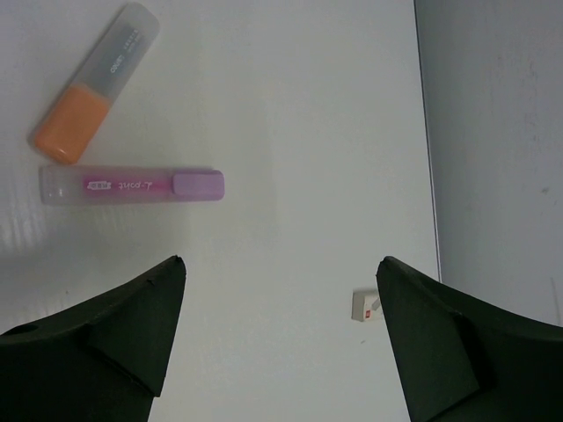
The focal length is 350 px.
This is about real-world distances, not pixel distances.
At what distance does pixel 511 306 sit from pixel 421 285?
0.564 metres

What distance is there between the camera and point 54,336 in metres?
0.069

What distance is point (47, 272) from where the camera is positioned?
0.198 meters

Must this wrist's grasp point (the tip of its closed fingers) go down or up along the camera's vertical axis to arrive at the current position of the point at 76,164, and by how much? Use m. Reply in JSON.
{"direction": "up", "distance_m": 0.052}

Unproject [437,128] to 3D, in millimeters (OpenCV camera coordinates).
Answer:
(258, -149, 594)

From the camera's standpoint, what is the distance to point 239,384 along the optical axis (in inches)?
11.39

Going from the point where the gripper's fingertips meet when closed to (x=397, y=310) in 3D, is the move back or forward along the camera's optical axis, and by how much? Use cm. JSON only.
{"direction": "back", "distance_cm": 2.4}

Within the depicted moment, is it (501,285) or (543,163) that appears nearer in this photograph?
(543,163)

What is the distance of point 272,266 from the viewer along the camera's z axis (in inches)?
12.40

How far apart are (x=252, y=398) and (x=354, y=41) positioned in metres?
0.396

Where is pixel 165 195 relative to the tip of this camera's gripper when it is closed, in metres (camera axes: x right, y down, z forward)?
(-0.080, -0.035, 0.087)

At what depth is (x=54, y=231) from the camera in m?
0.201

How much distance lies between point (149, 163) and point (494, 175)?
52.2cm

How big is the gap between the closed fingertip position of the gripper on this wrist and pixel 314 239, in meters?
0.207

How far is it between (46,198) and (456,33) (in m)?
0.605

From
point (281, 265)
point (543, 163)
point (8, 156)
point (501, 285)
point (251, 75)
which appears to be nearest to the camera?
point (8, 156)

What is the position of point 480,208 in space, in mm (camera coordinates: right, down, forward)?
(317, -11, 565)

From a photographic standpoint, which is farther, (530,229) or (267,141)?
(530,229)

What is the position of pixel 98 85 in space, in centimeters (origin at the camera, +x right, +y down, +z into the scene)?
(-11.3, -7.8, 20.6)

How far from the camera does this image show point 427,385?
0.327ft

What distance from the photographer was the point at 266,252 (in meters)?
0.311

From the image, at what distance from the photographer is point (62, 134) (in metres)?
0.191

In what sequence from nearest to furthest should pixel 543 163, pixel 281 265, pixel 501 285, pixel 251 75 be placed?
1. pixel 251 75
2. pixel 281 265
3. pixel 543 163
4. pixel 501 285

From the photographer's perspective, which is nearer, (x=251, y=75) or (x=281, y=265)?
(x=251, y=75)

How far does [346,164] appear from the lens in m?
0.392

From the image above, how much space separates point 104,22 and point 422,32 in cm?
53.3

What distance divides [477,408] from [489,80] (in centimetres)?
57.9
